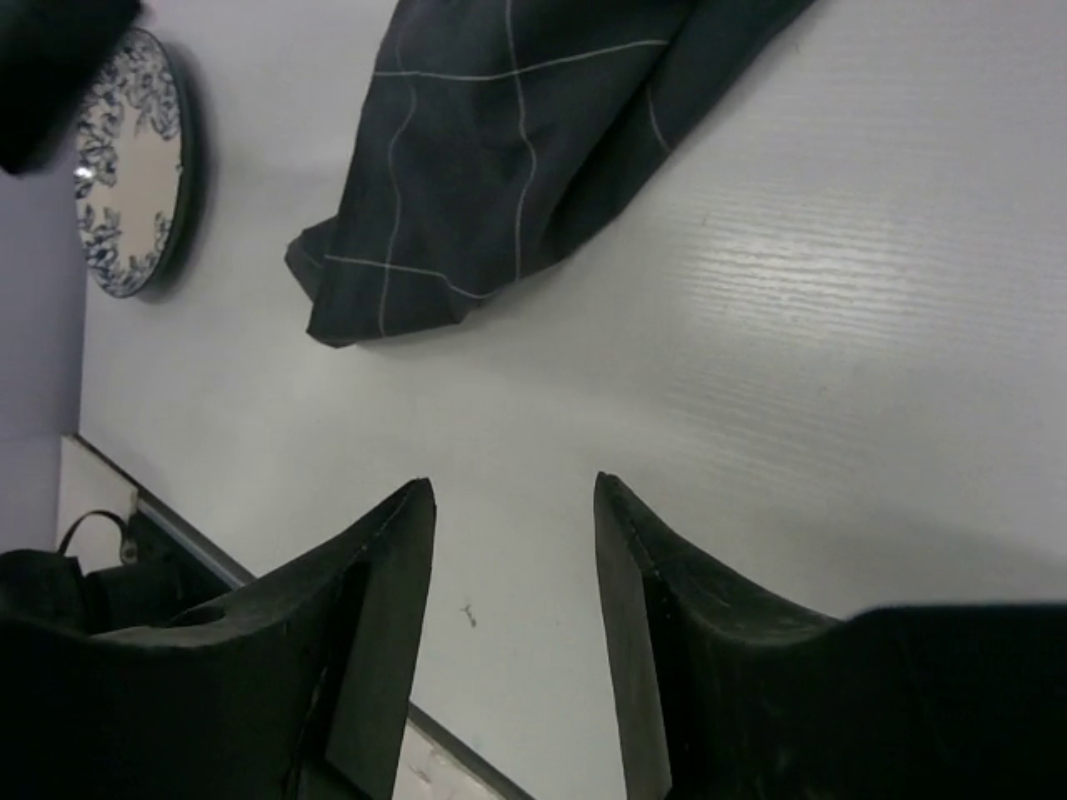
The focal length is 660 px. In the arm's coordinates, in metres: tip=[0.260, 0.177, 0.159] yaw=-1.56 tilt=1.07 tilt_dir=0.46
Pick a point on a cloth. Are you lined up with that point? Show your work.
Cloth: at (519, 152)
Going straight down, the gripper lands at: (737, 464)
Offset right in the picture ~ -0.073 m
Offset up in the picture ~ 0.128 m
Picture right, in the arm's axes = (cos(yaw), sin(yaw)) = (cos(-1.56), sin(-1.56)) = (0.011, -1.000)
Picture up, in the arm's axes = (-sin(yaw), cos(yaw)) = (1.000, 0.011)
Move = offset right * picture right + offset up * picture up = -0.073 * (0.011, -1.000) + 0.128 * (1.000, 0.011) = (0.127, 0.074) m
Goal = tip + move = (0.260, 0.177) + (0.127, 0.074) = (0.387, 0.251) m
Length of the move = sqrt(0.127**2 + 0.074**2) = 0.147 m
Lined up (within 0.02 m)? 0.147 >= 0.02, so no
